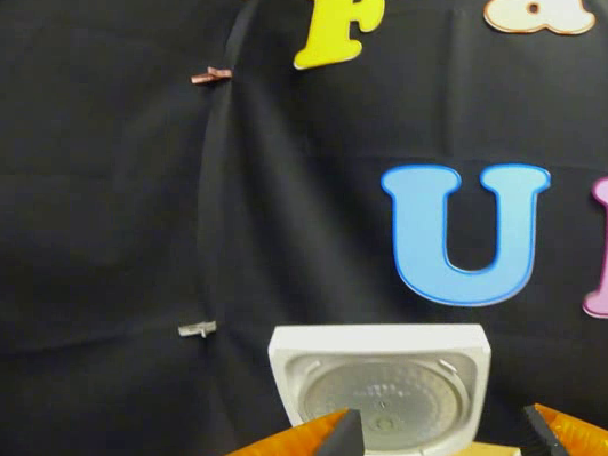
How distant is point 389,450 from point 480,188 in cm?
53.3

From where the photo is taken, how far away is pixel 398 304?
28.36 inches

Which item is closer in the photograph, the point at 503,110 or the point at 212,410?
the point at 503,110

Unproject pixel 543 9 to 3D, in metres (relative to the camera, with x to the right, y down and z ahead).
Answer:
(0.431, -0.541, 0.512)

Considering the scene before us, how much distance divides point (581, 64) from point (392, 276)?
63.0cm

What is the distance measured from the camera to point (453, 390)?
348 mm

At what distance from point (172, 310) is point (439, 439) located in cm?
69.5

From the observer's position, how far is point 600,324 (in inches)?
18.60

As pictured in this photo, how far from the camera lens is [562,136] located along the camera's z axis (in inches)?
20.47

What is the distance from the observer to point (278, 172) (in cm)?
85.0

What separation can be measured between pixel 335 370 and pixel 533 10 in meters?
0.83

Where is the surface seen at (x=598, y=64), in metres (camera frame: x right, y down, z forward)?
(0.516, -0.381, 0.463)

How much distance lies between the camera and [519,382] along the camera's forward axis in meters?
0.56

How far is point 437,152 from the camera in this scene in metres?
0.67

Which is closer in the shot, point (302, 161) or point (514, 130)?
point (514, 130)

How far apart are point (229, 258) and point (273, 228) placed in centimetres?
16.0

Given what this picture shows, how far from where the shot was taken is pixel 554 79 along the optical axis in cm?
52.1

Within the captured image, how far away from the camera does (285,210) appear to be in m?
0.84

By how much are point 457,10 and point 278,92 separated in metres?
0.48

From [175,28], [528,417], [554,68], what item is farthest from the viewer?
[175,28]

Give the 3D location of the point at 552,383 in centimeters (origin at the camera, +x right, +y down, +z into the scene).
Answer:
(45.3, 34.9, 52.2)

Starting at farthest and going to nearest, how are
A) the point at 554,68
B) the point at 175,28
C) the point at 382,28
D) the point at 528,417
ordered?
the point at 175,28 > the point at 382,28 > the point at 554,68 > the point at 528,417

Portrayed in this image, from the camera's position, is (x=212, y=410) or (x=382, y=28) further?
(x=212, y=410)
